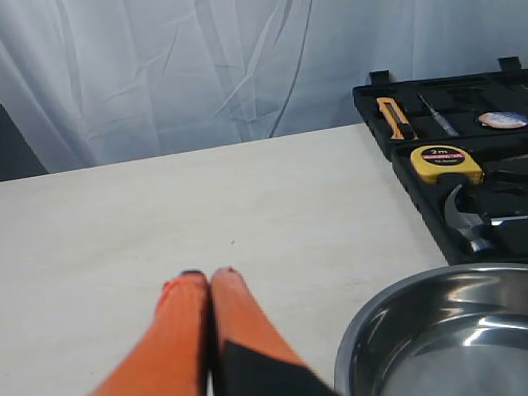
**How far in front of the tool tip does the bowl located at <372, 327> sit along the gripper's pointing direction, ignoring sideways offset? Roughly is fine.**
About 0.18 meters along the axis.

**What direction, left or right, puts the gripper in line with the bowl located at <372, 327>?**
Right, as far as I can tell.

